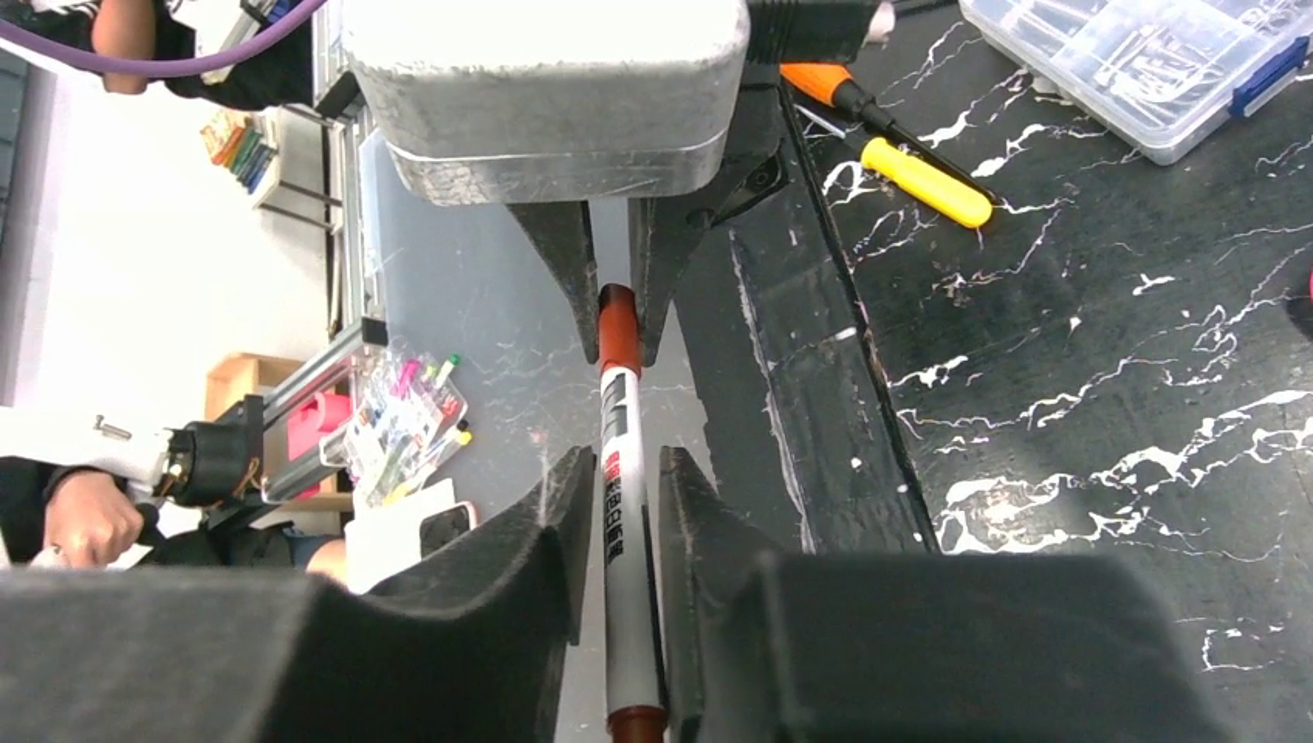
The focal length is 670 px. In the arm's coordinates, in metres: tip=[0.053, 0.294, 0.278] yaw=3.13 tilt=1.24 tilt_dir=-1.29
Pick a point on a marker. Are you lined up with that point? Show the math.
Marker: at (635, 674)
Where the gripper would land if it went straight down: (633, 459)
Offset right in the picture: about 0.021 m
Offset up in the picture: about -0.040 m
Picture right, in the arm's axes = (cos(yaw), sin(yaw)) = (cos(3.13), sin(3.13)) = (-1.000, 0.012)
Picture up, in the arm's axes = (-sin(yaw), cos(yaw)) = (-0.012, -1.000)
Move = offset right * picture right + offset up * picture up = 0.021 * (-1.000, 0.012) + (-0.040) * (-0.012, -1.000) = (-0.021, 0.040) m
New position = tip + move = (0.053, 0.294) + (-0.021, 0.040) = (0.032, 0.334) m
Distance to move = sqrt((-0.021)^2 + 0.040^2) = 0.045 m
Lined up (within 0.02 m)? 0.045 >= 0.02, so no
